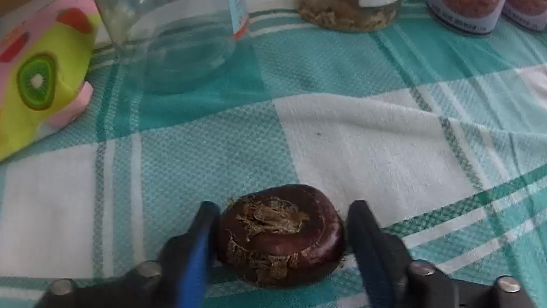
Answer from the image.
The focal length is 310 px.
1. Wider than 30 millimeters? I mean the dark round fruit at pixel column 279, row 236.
yes
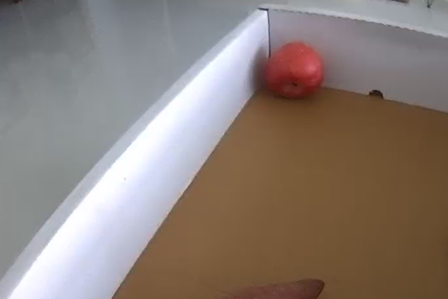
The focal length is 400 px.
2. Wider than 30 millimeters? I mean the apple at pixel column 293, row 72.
yes
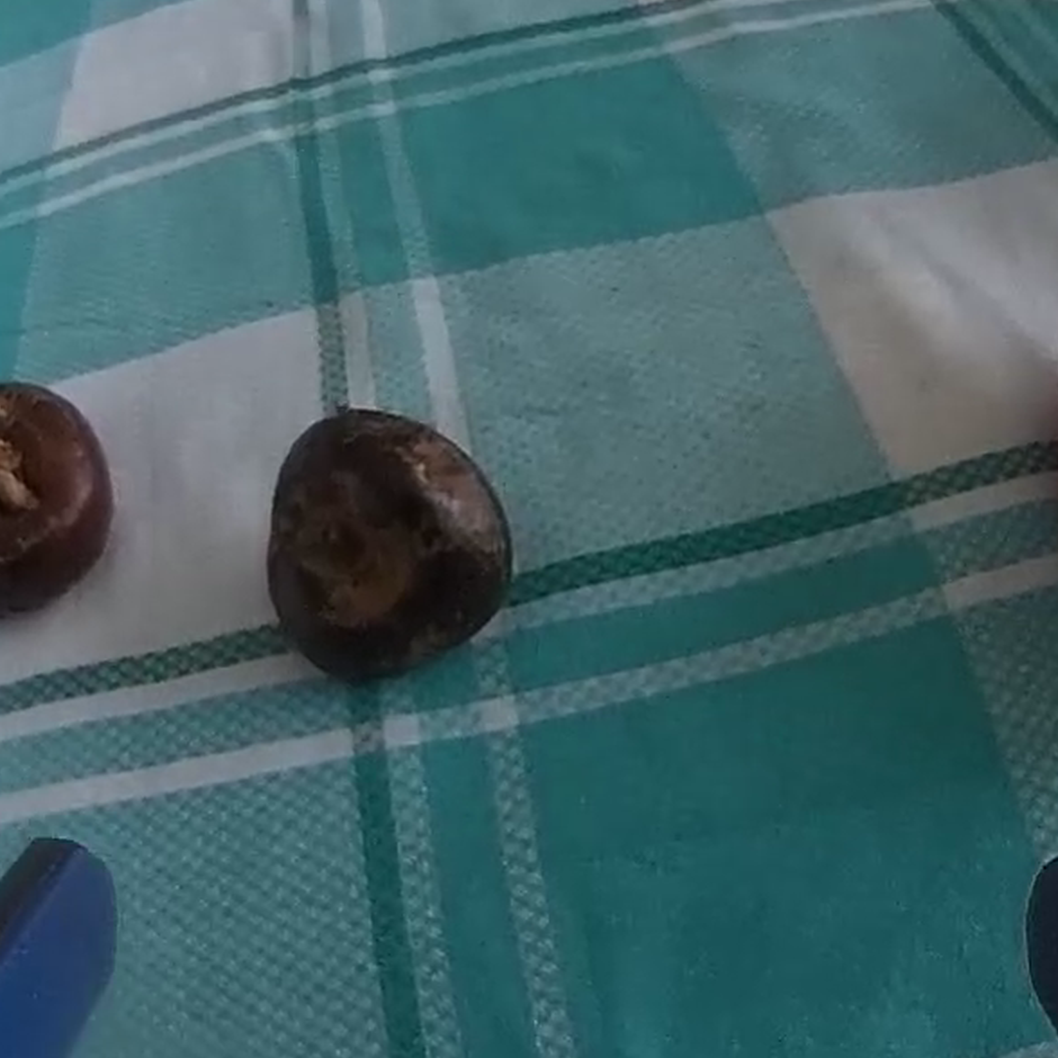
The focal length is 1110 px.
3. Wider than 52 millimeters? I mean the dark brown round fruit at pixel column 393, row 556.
no
